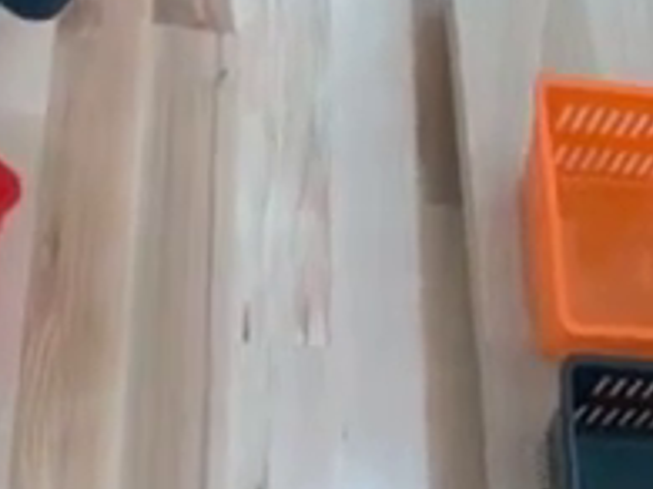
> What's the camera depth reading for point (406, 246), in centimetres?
51.8 cm or so.
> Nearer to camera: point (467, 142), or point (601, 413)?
Point (601, 413) is closer to the camera.
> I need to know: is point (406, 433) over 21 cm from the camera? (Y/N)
Y
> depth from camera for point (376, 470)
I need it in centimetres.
46.5 cm or so.
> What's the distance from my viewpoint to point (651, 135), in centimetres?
I'd estimate 47.8 cm.
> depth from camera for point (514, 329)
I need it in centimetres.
Approximately 47.2 cm.
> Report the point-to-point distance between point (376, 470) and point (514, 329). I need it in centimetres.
8.6 cm or so.
